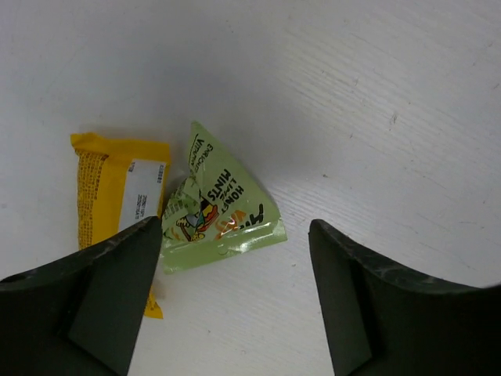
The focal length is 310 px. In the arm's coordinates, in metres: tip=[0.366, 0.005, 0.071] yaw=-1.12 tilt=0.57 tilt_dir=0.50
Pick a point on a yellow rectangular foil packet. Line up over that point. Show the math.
Yellow rectangular foil packet: pixel (118, 197)
Spot straight below the gripper: (238, 199)
Error right in the picture ≈ -0.074 m
Error up in the picture ≈ 0.001 m
Picture right, in the arm's axes = (cos(yaw), sin(yaw)) = (cos(-1.12), sin(-1.12)) = (0.436, -0.900)
Picture up, in the arm's axes = (-sin(yaw), cos(yaw)) = (0.900, 0.436)
Move = error right × picture right + error up × picture up = -0.074 × (0.436, -0.900) + 0.001 × (0.900, 0.436) = (-0.031, 0.067) m
Goal = tip + move = (0.366, 0.005) + (-0.031, 0.067) = (0.335, 0.072) m
Length of the move = √((-0.031)² + 0.067²) = 0.074 m
Lined up before the move (within 0.02 m)? 0.074 ≥ 0.02, so no
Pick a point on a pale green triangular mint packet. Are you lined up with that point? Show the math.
Pale green triangular mint packet: pixel (223, 212)
Spot straight below the gripper: (238, 199)
Error right in the picture ≈ -0.009 m
Error up in the picture ≈ -0.007 m
Picture right, in the arm's axes = (cos(yaw), sin(yaw)) = (cos(-1.12), sin(-1.12)) = (0.436, -0.900)
Picture up, in the arm's axes = (-sin(yaw), cos(yaw)) = (0.900, 0.436)
Move = error right × picture right + error up × picture up = -0.009 × (0.436, -0.900) + (-0.007) × (0.900, 0.436) = (-0.010, 0.005) m
Goal = tip + move = (0.366, 0.005) + (-0.010, 0.005) = (0.356, 0.010) m
Length of the move = √((-0.010)² + 0.005²) = 0.011 m
Lined up (within 0.02 m)? 0.011 < 0.02, so yes
